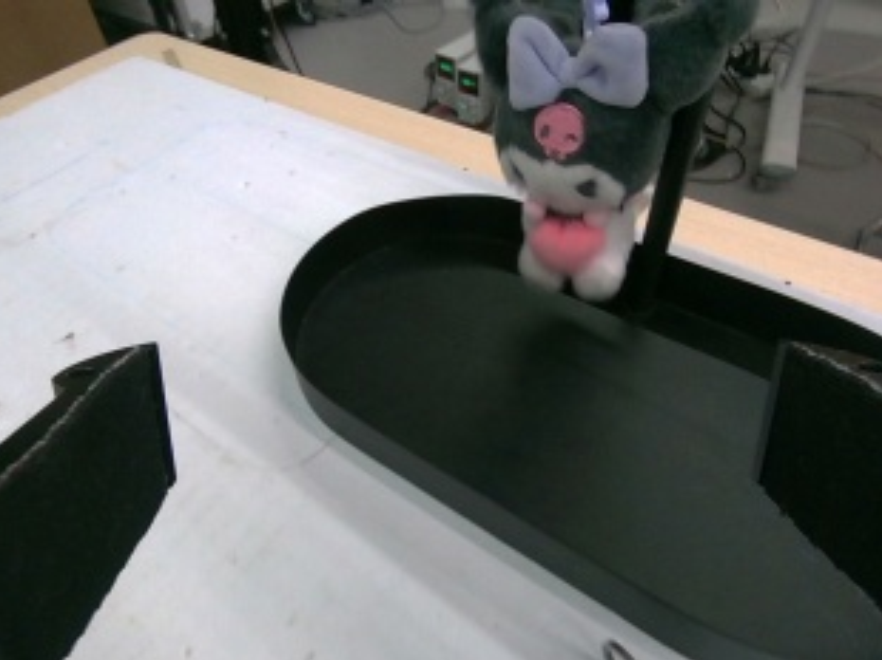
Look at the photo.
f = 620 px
**is the pink heart too wide for a gripper opening of 5 cm? Return JSON.**
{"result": false}

**If someone slid the plush toy over to the pink heart, would it travel up or down in the frame? Return JSON.**
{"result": "down"}

**Would the plush toy have to shift to the right or to the left to be centred horizontally in the shot? Return JSON.**
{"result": "left"}

